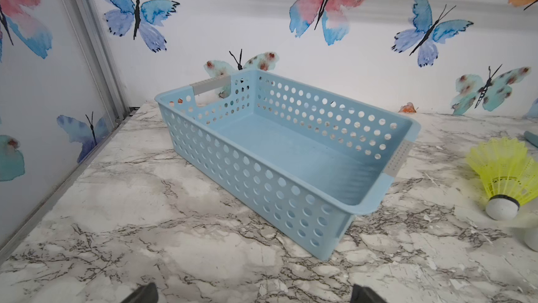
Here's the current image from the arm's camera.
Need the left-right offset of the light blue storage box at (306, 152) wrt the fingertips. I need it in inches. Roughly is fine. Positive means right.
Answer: +4
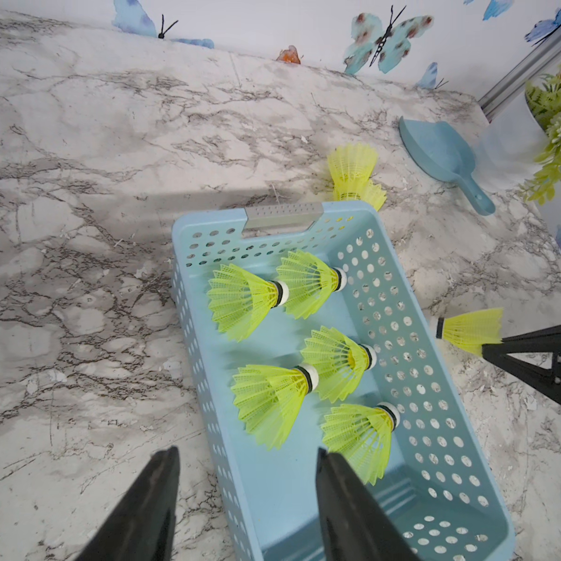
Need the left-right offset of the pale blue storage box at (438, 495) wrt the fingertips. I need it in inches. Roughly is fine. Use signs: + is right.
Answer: +7
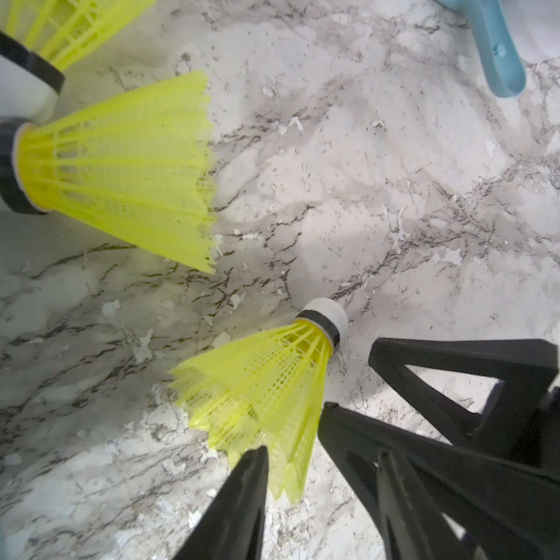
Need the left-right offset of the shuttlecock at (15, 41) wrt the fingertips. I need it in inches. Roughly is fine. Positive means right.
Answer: -4
